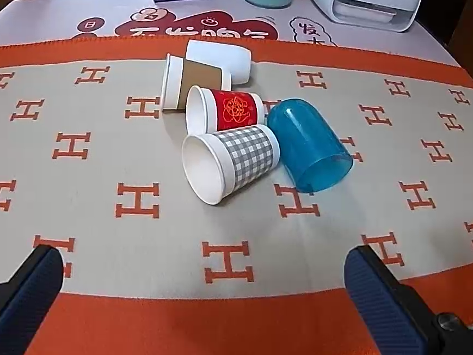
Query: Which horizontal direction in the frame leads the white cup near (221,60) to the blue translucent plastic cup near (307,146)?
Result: right
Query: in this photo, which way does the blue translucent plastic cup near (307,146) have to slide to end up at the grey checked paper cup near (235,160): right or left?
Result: left
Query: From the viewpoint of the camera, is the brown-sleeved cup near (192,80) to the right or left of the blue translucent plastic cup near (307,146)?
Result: left
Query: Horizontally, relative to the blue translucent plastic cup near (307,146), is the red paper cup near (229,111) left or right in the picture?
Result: left
